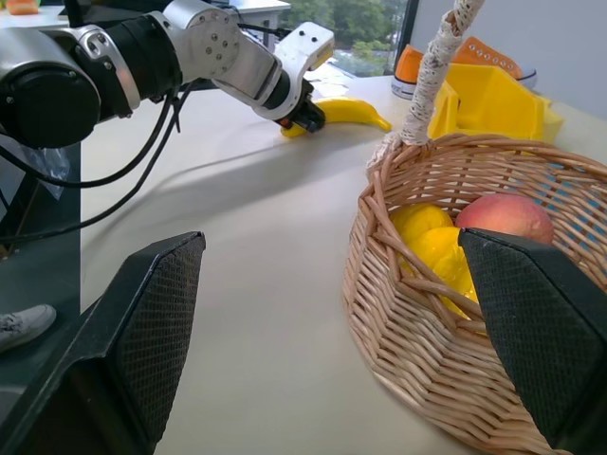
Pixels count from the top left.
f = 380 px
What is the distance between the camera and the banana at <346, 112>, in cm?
51.7 cm

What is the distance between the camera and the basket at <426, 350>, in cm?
18.3 cm

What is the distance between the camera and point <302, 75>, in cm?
40.7 cm

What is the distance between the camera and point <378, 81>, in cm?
69.8 cm

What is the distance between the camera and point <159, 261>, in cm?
7.5 cm

